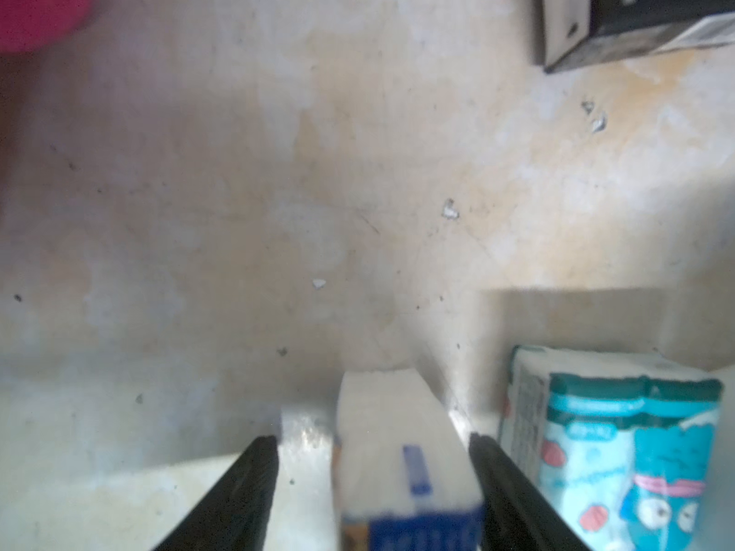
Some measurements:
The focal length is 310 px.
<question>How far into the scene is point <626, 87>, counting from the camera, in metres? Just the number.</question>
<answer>0.094</answer>
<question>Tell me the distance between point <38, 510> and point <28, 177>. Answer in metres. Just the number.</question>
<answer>0.096</answer>
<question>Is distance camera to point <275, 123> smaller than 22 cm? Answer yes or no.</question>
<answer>yes</answer>
